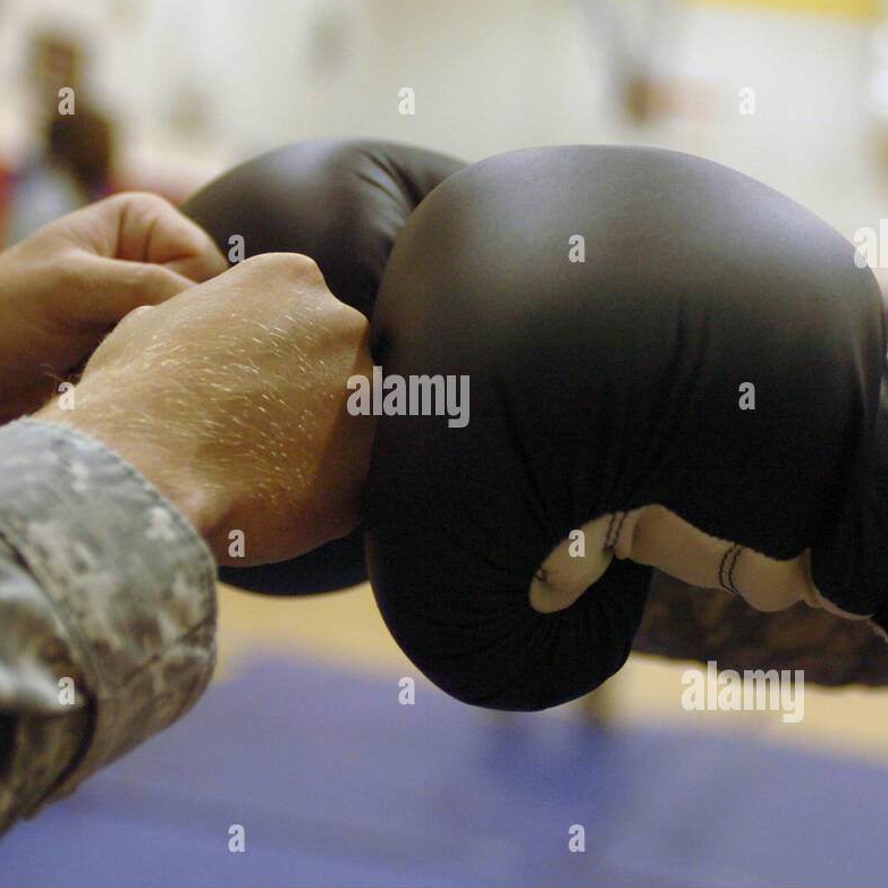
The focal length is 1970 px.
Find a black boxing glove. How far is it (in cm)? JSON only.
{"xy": [348, 255], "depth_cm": 73.9}
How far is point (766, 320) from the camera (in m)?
0.64
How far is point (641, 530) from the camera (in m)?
0.68
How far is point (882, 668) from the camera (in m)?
0.83
